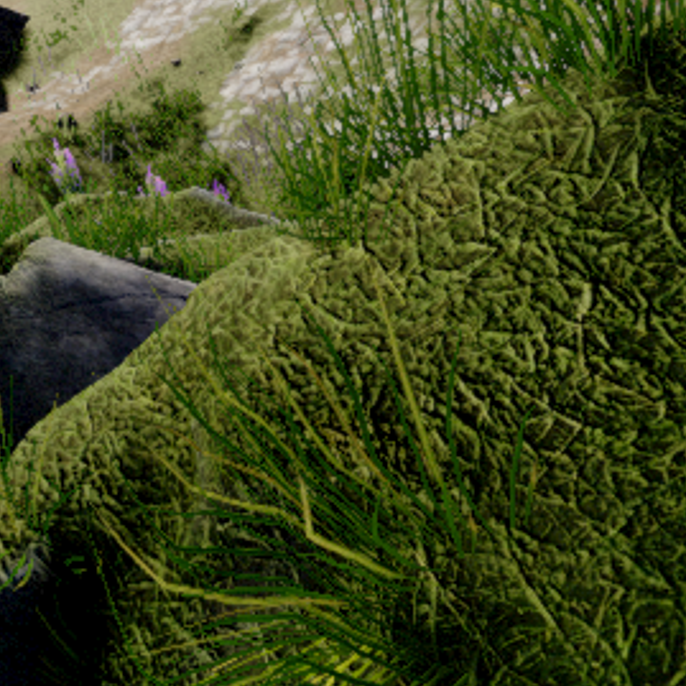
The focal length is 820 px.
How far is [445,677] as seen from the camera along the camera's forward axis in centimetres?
138

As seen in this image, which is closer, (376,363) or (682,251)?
(682,251)

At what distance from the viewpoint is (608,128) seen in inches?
76.0

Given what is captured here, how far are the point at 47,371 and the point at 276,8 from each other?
35.6ft

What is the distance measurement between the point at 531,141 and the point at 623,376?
684 millimetres

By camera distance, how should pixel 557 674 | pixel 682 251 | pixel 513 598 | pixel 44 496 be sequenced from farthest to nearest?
pixel 44 496 → pixel 682 251 → pixel 513 598 → pixel 557 674

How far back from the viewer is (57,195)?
11679 mm

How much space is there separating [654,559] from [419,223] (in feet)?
3.21

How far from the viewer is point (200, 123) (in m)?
12.3

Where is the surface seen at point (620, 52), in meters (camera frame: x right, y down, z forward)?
(0.63, -0.64, 2.05)

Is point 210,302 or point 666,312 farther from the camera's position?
point 210,302

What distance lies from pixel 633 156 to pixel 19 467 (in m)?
1.77

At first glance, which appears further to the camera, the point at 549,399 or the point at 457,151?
the point at 457,151

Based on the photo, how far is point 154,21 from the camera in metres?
16.0

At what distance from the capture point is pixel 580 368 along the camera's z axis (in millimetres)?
1601

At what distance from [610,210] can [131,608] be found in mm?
1506

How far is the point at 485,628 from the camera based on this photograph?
141 centimetres

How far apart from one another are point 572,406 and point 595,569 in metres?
0.32

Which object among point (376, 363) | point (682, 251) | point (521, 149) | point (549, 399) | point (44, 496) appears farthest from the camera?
point (44, 496)

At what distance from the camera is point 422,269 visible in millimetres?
1934

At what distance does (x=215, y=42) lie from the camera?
14.2m

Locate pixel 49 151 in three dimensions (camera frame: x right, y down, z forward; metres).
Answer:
(-4.21, -2.62, 12.21)

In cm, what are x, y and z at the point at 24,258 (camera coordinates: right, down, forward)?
(-182, -44, 475)
